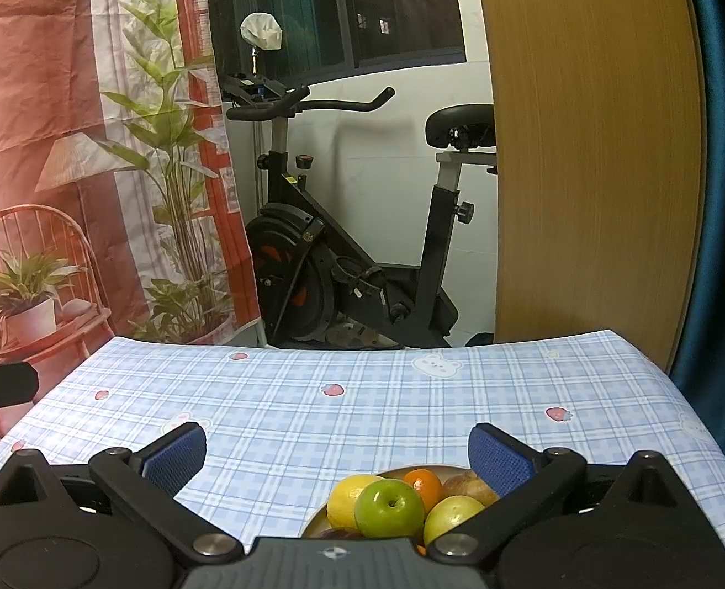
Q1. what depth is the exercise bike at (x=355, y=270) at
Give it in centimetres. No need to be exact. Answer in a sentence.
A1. The distance between the camera and the exercise bike at (x=355, y=270) comes out to 100 centimeters.

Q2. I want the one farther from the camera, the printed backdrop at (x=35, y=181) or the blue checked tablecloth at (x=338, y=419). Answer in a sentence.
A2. Of the printed backdrop at (x=35, y=181) and the blue checked tablecloth at (x=338, y=419), the one sitting further away is the printed backdrop.

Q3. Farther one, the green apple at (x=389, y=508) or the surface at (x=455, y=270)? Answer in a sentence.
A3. In terms of distance to the camera, between the green apple at (x=389, y=508) and the surface at (x=455, y=270) the larger belongs to the surface at (x=455, y=270).

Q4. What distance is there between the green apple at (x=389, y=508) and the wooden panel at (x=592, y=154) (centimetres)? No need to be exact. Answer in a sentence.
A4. The estimated distance from the wooden panel at (x=592, y=154) to the green apple at (x=389, y=508) is 50 centimeters.

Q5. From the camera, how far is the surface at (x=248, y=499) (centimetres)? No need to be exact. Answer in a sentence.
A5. The distance between the lens and the surface at (x=248, y=499) is 34 centimeters.

